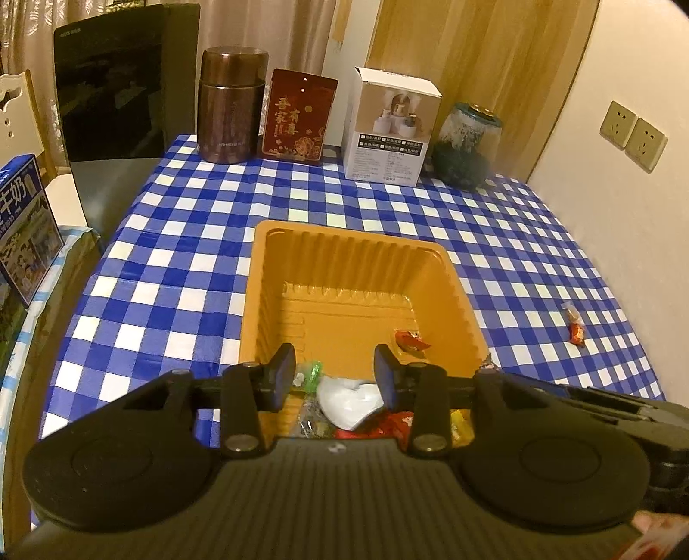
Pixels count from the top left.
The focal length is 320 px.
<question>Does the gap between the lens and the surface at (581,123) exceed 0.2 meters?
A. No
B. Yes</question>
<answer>B. Yes</answer>
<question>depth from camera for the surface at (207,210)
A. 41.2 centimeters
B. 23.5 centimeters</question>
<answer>A. 41.2 centimeters</answer>
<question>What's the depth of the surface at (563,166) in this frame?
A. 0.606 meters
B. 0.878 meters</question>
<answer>A. 0.606 meters</answer>
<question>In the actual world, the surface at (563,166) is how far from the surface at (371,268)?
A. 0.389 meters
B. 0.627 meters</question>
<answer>B. 0.627 meters</answer>
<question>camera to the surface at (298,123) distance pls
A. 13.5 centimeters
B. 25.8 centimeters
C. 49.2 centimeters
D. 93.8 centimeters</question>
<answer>C. 49.2 centimeters</answer>
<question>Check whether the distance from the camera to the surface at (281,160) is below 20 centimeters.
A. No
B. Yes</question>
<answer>A. No</answer>
